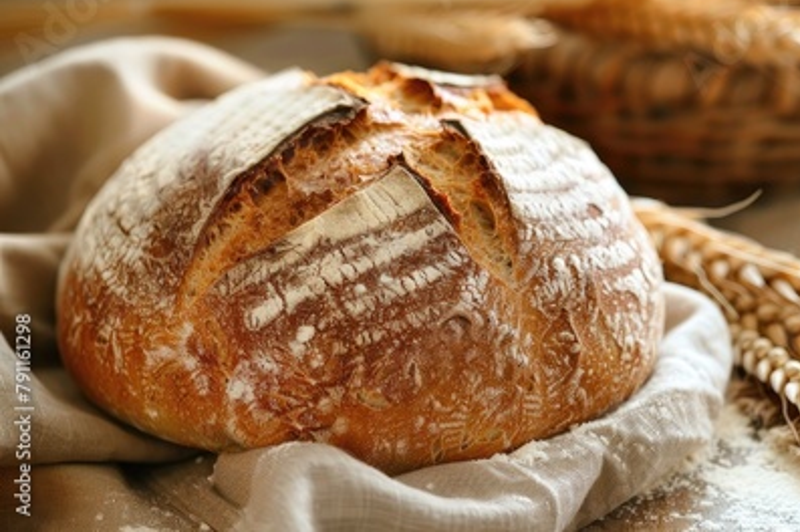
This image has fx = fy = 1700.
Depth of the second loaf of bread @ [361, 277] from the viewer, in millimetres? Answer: 611
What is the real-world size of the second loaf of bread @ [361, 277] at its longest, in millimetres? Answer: 220
